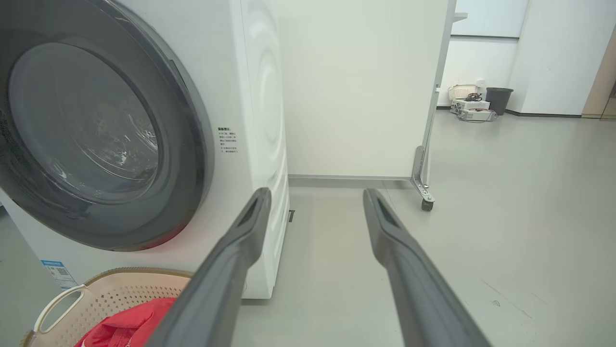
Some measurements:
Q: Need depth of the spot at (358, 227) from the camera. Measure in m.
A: 0.906 meters
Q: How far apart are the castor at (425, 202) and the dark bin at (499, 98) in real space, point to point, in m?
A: 3.216 meters
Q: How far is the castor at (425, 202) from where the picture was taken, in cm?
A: 96.8 centimeters
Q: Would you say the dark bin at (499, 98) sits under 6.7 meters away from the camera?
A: yep
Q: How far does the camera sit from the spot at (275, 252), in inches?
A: 25.2 inches
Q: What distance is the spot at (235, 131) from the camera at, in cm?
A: 39.3 centimeters
